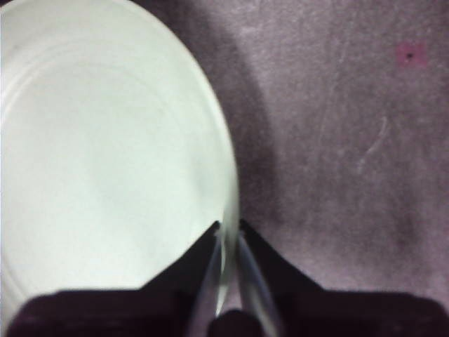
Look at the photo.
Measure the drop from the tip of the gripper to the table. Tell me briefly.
I'd estimate 0.019 m.
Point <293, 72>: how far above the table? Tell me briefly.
Its height is 0.000 m.
